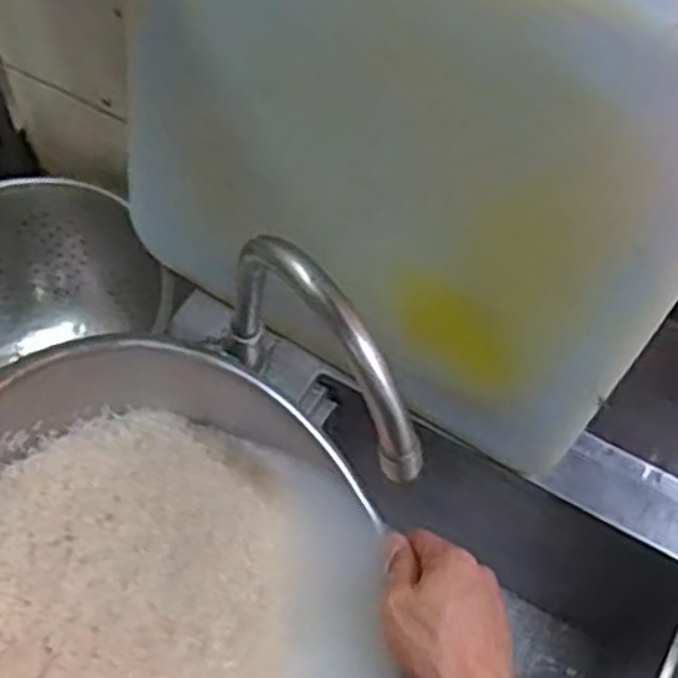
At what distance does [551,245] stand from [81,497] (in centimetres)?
31.7

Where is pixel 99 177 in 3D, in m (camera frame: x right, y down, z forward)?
(-0.243, -0.163, 0.859)

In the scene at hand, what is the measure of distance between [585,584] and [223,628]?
0.421m

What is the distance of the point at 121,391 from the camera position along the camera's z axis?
0.529 meters

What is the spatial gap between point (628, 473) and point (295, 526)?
27.7 centimetres

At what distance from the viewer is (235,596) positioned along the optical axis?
0.520 metres

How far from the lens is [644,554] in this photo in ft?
2.536

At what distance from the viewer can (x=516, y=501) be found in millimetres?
820

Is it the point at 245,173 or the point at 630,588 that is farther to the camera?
the point at 630,588

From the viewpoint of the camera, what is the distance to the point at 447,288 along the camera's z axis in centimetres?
57.3

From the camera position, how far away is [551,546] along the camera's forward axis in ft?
2.667

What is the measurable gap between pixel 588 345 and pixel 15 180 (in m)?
0.573

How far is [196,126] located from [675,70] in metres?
0.313

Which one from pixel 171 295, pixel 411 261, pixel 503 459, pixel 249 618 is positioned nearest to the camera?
pixel 249 618

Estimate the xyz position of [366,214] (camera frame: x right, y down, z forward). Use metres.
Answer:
(0.016, -0.080, 0.570)

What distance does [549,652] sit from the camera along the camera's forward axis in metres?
0.808

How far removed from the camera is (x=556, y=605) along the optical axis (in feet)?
2.667

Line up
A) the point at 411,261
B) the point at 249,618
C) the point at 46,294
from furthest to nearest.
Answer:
the point at 46,294, the point at 411,261, the point at 249,618

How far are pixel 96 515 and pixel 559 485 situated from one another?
355mm

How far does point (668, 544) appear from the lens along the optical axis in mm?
652

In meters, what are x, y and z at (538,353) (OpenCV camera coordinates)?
(0.126, 0.010, 0.564)

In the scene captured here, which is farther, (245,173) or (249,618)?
(245,173)
